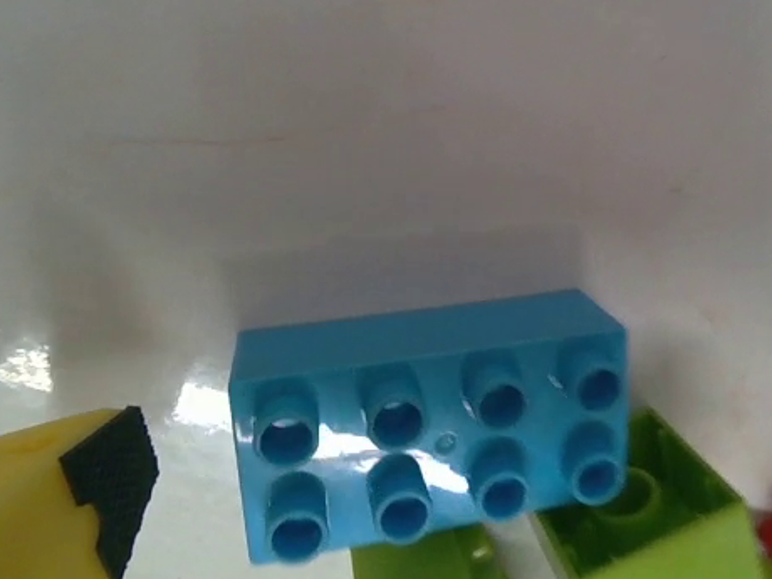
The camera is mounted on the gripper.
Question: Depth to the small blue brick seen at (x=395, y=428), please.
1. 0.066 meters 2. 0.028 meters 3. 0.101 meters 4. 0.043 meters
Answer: 3. 0.101 meters

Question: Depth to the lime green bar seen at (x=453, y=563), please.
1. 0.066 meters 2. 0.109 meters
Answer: 2. 0.109 meters

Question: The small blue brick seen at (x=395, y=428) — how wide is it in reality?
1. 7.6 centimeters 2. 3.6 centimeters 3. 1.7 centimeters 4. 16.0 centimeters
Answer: 2. 3.6 centimeters

